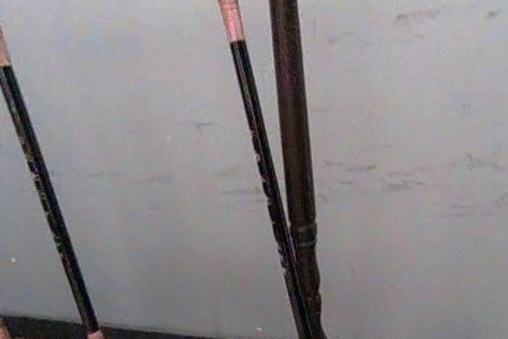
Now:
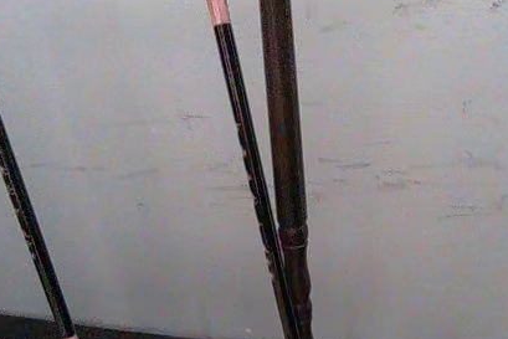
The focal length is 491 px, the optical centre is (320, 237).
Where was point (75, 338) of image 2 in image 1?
[99, 333]
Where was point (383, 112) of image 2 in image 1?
[386, 117]
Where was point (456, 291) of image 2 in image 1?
[459, 287]
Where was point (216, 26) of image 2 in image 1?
[232, 43]
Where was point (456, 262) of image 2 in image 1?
[458, 260]
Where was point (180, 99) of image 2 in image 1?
[193, 108]
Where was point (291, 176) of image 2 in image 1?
[301, 178]
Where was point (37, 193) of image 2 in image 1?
[56, 199]
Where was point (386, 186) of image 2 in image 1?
[390, 188]
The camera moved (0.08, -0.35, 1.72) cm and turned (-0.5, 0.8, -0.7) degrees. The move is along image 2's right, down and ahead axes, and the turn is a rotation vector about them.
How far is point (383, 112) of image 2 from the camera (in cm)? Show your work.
In image 1: (386, 117)
Lens distortion: small
Without the rotation = (386, 117) rotated by (0.5, -0.8, 0.7) degrees = (381, 113)
Disparity in x = 381 - 383 = -2 px, too small to triangulate
Estimated depth ≈ 34.4 cm
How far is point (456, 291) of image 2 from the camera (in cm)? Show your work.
In image 1: (459, 287)
Lens distortion: small
Without the rotation = (459, 287) rotated by (0.5, -0.8, 0.7) degrees = (451, 284)
Disparity in y = 284 - 291 = -7 px, too small to triangulate
Estimated depth ≈ 39.5 cm
